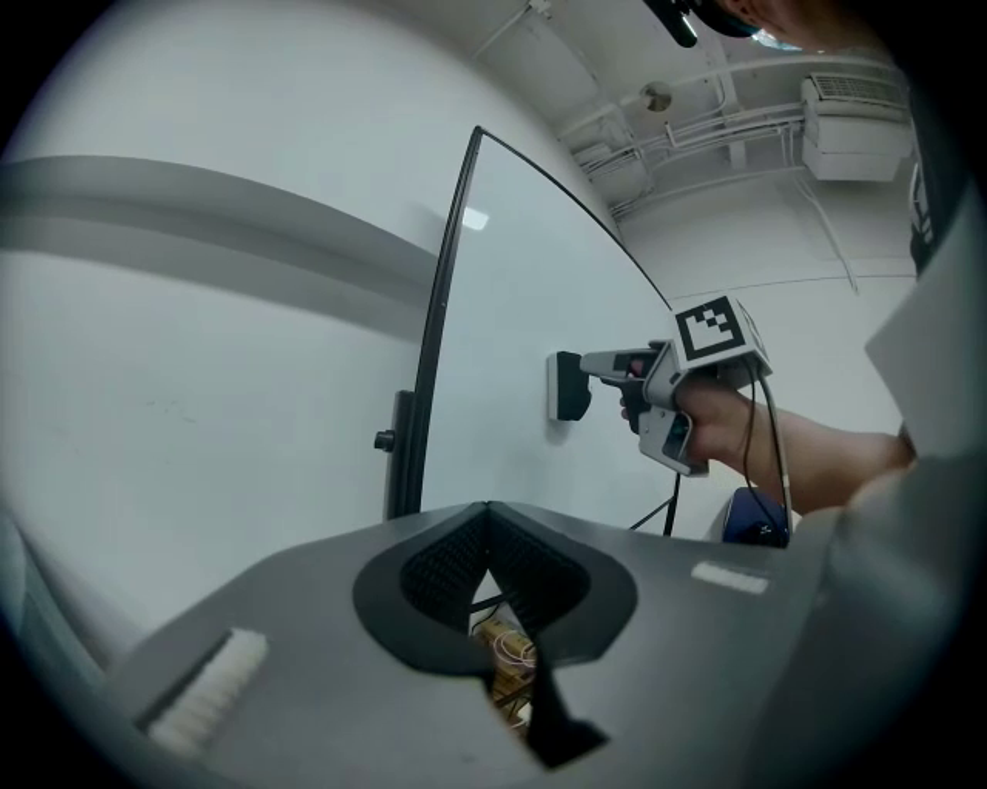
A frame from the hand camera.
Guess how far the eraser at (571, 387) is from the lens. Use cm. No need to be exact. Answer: Close to 37 centimetres.
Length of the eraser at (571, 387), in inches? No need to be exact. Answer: About 4 inches, I think.
